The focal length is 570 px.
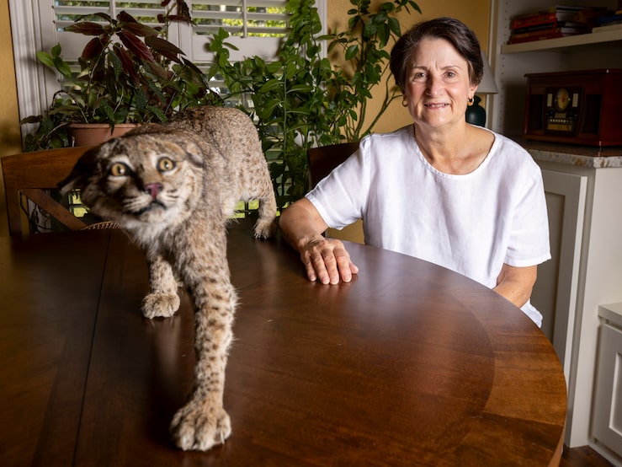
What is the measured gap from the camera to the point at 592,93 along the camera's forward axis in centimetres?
259

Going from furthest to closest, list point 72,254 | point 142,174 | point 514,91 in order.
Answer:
point 514,91 → point 72,254 → point 142,174

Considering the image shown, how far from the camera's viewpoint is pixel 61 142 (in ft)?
8.34

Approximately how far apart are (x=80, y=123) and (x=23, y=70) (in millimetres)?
550

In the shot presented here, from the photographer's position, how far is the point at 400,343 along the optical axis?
0.98 m

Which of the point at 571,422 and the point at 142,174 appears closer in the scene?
the point at 142,174

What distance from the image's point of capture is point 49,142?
2.51 m

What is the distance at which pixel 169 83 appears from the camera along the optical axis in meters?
2.49

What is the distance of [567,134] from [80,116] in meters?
2.25

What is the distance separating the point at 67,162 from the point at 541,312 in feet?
6.87

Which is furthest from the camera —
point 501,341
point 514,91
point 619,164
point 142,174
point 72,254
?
point 514,91

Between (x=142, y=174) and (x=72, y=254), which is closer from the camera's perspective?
(x=142, y=174)

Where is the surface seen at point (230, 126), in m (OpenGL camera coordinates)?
(-0.20, 0.26, -1.41)

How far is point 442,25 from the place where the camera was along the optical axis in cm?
166

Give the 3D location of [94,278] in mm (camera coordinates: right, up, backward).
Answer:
(-510, -106, -1345)

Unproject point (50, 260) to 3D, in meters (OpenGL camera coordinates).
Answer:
(-0.68, -0.07, -1.48)

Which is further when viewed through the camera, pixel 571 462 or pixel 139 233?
pixel 571 462

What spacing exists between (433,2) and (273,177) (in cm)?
141

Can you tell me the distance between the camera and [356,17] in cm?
307

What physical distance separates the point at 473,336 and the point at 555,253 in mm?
1692

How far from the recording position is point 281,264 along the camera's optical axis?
4.66 feet

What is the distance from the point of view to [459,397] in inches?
31.9

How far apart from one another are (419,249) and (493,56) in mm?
2050
